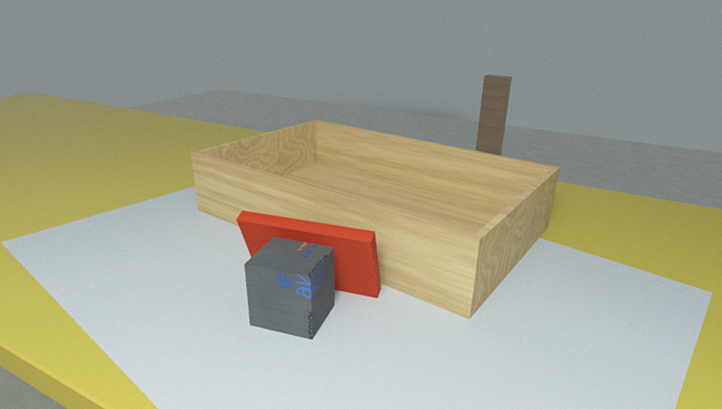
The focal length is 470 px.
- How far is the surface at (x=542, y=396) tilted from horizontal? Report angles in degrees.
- 0 deg
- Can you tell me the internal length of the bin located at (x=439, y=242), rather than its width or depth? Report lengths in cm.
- 35.5cm
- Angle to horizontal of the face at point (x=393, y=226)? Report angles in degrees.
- 90 deg
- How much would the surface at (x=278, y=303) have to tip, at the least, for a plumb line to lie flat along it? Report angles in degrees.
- 0 deg
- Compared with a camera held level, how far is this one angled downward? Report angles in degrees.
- 23 deg
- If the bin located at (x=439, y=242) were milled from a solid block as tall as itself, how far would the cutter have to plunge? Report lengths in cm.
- 6.9cm
